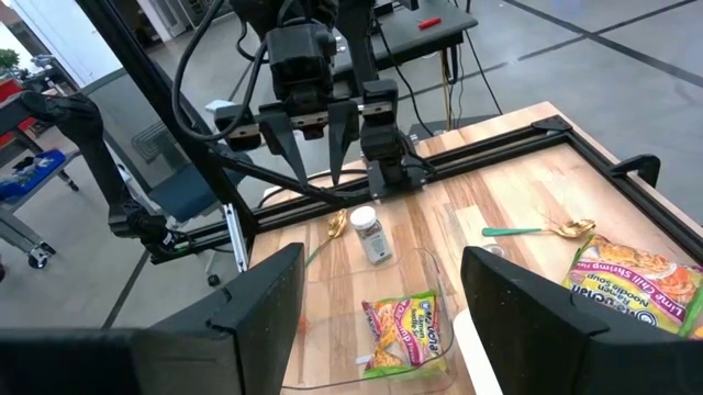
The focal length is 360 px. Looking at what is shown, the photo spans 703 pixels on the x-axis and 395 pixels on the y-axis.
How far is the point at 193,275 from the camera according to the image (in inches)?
84.88

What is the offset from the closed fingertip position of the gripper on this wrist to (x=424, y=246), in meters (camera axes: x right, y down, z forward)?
(0.124, 0.069, 0.555)

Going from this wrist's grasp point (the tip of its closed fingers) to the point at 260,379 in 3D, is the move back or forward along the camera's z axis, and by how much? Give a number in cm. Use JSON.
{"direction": "back", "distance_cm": 3.9}

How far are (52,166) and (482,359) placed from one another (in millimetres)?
4366

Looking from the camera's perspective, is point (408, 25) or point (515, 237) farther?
point (408, 25)

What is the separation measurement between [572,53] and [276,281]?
3456 mm

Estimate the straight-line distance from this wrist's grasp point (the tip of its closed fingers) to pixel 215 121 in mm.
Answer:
283

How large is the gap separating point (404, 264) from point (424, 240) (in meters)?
0.065

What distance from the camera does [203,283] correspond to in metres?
2.073

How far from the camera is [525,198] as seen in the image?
2.204 ft

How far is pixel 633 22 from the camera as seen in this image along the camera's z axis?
9.424ft

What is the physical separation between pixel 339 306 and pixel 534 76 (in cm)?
278.8

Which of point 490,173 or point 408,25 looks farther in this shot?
point 408,25

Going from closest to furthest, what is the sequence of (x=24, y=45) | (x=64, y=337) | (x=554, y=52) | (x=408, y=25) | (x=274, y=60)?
(x=64, y=337), (x=274, y=60), (x=408, y=25), (x=554, y=52), (x=24, y=45)

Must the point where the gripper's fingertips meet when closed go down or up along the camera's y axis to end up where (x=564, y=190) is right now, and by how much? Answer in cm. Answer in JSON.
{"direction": "up", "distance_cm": 3.5}

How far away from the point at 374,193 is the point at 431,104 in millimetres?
2154

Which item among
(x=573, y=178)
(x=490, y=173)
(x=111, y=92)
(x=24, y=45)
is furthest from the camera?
(x=24, y=45)

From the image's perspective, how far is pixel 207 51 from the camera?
5.192m

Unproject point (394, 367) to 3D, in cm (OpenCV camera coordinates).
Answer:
(5.6, 22.1, 46.9)

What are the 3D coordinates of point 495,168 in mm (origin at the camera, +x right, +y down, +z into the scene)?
(307, -66, 762)

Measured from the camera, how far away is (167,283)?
218.6 cm

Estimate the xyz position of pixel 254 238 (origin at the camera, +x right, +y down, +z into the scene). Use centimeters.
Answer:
(-23.2, 9.3, 84.7)

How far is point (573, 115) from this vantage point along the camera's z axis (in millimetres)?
2225

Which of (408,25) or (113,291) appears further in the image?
(113,291)

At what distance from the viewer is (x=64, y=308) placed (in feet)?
7.679

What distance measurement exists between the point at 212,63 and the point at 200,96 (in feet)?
3.677

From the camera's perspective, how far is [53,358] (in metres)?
0.034
